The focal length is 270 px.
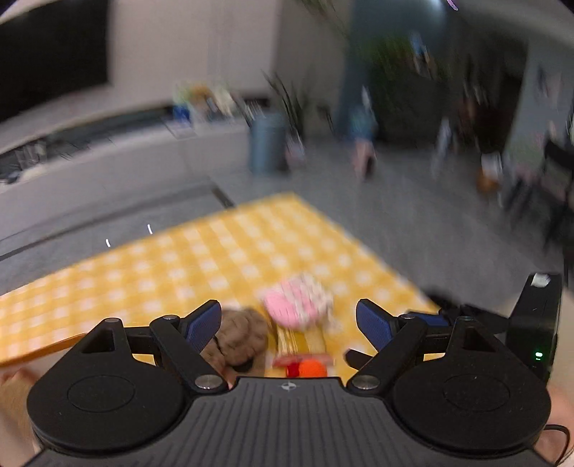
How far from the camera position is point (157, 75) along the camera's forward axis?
1284 mm

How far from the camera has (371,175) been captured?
1917 mm

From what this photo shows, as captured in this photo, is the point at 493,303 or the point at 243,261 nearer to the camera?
the point at 243,261

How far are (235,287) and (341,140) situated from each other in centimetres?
240.7

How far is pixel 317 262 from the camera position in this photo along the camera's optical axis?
20.01 inches

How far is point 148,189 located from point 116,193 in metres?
0.210

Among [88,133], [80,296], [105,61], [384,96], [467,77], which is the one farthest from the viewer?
[467,77]

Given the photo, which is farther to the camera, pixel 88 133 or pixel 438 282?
pixel 88 133

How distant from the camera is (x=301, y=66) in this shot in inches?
71.30

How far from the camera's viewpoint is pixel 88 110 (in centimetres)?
113.2

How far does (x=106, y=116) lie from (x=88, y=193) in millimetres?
493

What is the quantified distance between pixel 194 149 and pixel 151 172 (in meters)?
0.301

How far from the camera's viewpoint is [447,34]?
2345 millimetres

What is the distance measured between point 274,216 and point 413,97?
260.4cm

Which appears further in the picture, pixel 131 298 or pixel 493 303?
pixel 493 303

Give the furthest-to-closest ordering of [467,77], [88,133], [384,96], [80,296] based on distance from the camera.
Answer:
[467,77], [384,96], [88,133], [80,296]

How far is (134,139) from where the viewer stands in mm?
1328

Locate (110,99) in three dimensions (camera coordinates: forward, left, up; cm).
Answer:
(119.2, 107.1, 84.1)

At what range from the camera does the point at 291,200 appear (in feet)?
2.244

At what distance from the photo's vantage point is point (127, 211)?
1.253 m

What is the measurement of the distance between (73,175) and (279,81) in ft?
5.138

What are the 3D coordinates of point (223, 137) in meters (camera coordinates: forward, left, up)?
(1.576, 0.405, 0.641)

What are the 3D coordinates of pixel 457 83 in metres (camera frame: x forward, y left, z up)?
(3.021, -2.630, 2.423)
